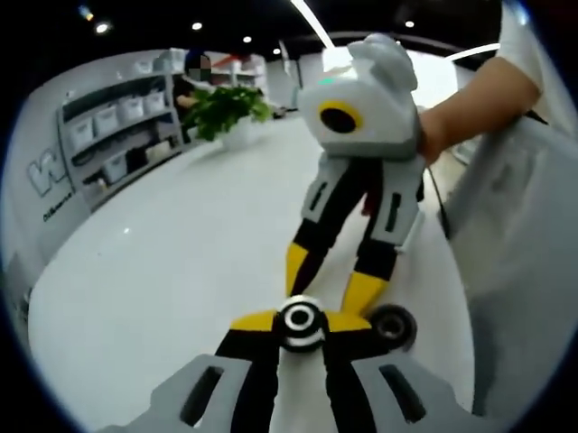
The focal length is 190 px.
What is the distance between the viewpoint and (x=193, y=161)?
2.334 ft

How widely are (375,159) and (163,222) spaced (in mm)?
367

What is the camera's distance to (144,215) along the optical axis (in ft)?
1.168

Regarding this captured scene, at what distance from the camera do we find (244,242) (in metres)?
0.231

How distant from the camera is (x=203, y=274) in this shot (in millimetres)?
192

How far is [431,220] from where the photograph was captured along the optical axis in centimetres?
21.4

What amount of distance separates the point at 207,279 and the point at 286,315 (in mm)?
110

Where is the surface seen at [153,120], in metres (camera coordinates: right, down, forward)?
(-1.891, -1.351, 1.759)

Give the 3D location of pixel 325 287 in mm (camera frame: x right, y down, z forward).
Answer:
(27, 58, 164)

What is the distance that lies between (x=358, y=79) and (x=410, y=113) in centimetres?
4.1

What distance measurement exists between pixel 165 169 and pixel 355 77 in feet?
3.240

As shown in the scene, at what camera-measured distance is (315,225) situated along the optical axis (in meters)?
0.149

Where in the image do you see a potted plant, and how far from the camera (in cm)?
(221, 104), 56.5 cm

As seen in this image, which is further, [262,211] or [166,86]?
[166,86]

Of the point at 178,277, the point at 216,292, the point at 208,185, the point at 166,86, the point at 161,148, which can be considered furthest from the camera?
the point at 161,148

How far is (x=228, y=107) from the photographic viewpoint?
1.912ft

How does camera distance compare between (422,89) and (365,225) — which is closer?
(365,225)

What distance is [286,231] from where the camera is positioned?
23.8 centimetres
